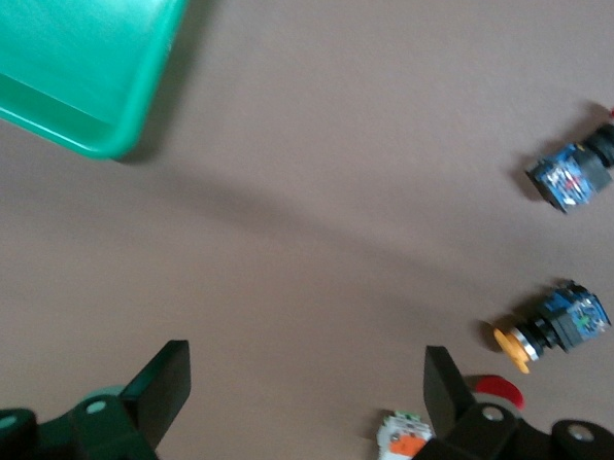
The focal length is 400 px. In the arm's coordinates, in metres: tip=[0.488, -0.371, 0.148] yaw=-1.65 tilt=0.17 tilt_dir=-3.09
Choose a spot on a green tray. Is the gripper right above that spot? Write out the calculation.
Green tray: pixel (88, 32)
Spot straight below the gripper: (315, 247)
Gap right in the picture ≈ -0.146 m
Gap up in the picture ≈ 0.156 m
Picture right, in the arm's axes = (cos(yaw), sin(yaw)) = (cos(-1.65), sin(-1.65)) = (-0.079, -0.997)
Picture up, in the arm's axes = (-sin(yaw), cos(yaw)) = (0.997, -0.079)
Move = gap right × picture right + gap up × picture up = -0.146 × (-0.079, -0.997) + 0.156 × (0.997, -0.079) = (0.167, 0.133) m
New position = tip + move = (0.488, -0.371) + (0.167, 0.133) = (0.655, -0.238) m
Distance to move = √(0.167² + 0.133²) = 0.213 m
Lined up (within 0.02 m)? 0.213 ≥ 0.02, so no
